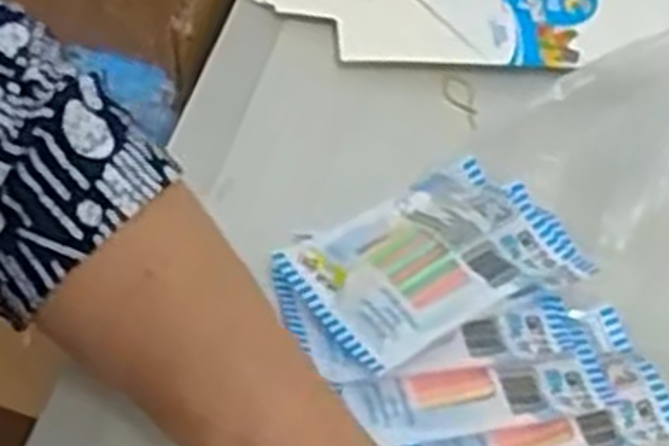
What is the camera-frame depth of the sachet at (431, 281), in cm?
44.5
